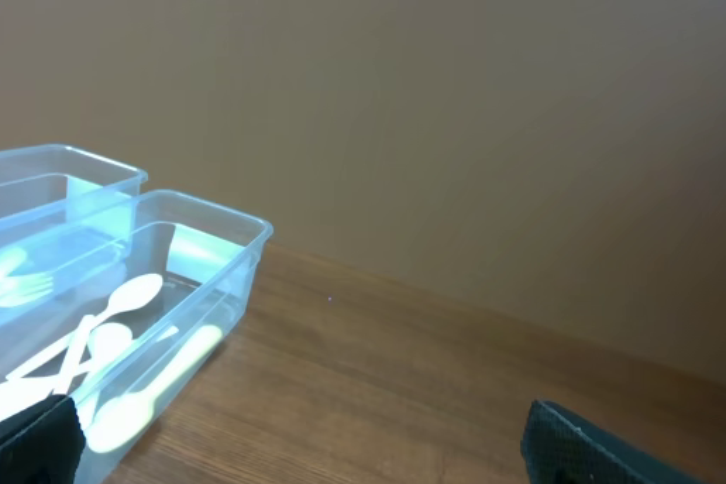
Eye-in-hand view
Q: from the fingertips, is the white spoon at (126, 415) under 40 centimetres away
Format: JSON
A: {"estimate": true}
